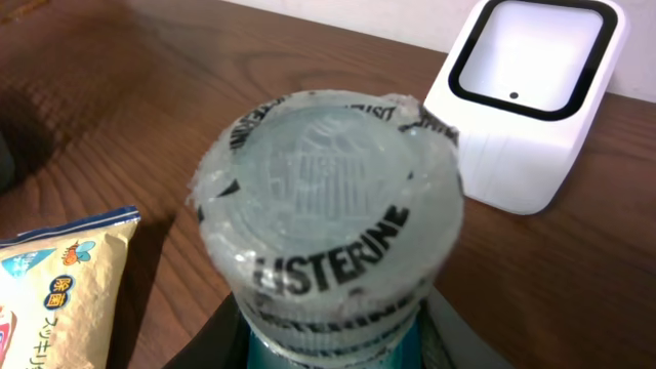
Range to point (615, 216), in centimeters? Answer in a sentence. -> It's 20.1 centimeters away.
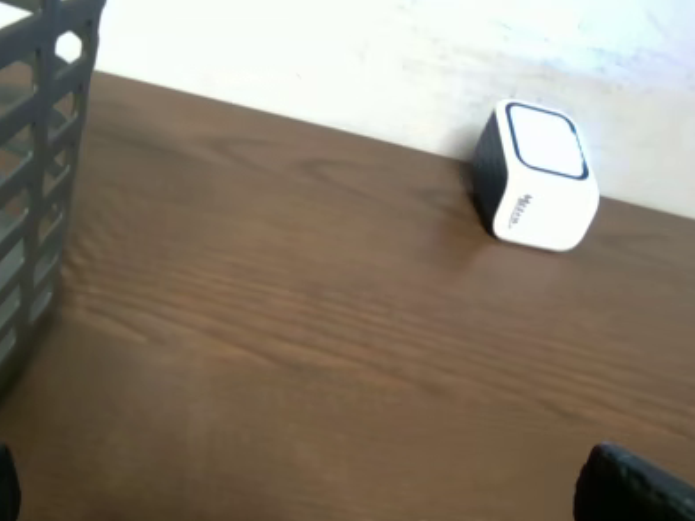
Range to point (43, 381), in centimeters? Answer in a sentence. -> It's 27.0 centimeters away.
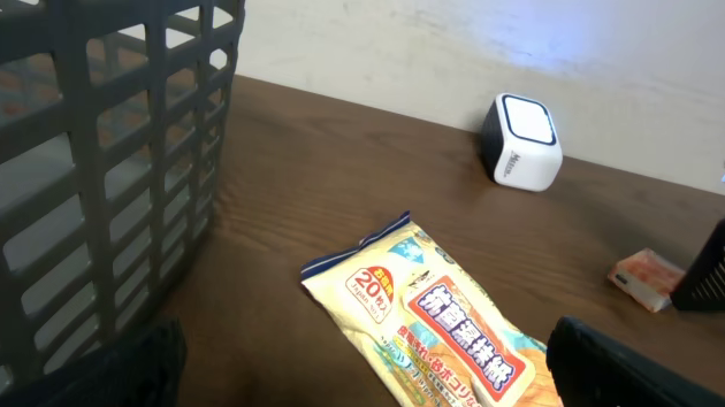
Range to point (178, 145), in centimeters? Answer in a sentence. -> It's 18.5 centimeters away.
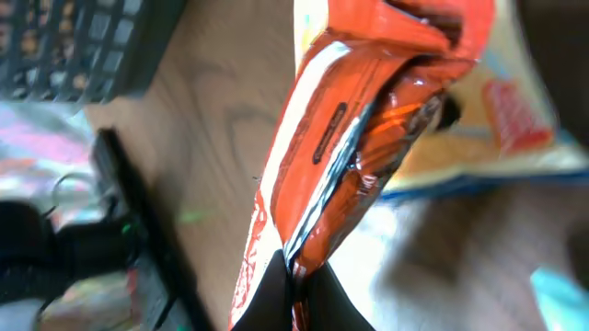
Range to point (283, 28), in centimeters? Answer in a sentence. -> It's 23.1 centimeters away.
